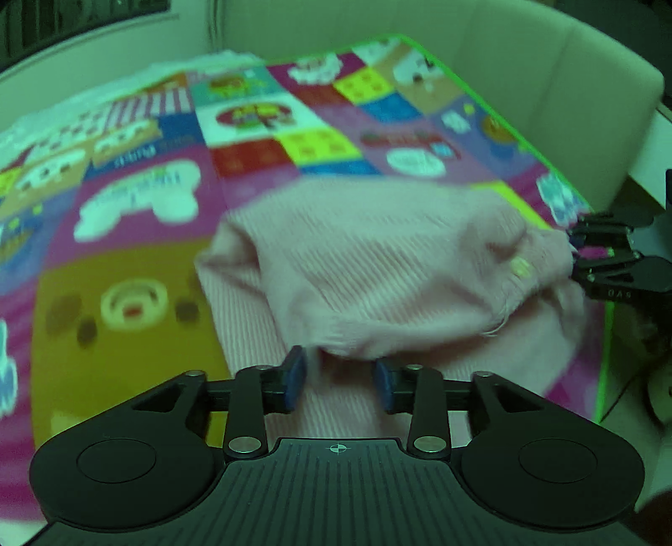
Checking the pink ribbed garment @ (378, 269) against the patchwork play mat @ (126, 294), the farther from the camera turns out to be the patchwork play mat.
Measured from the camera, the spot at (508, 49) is 399 millimetres away.
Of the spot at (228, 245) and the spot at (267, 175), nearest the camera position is the spot at (228, 245).
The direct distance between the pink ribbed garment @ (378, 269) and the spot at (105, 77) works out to 2162 millimetres.
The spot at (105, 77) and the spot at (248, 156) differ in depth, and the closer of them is the spot at (248, 156).
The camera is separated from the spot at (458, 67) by 488 millimetres.
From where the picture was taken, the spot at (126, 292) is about 192 millimetres away.
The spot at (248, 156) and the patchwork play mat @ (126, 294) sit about 246 millimetres from each other.
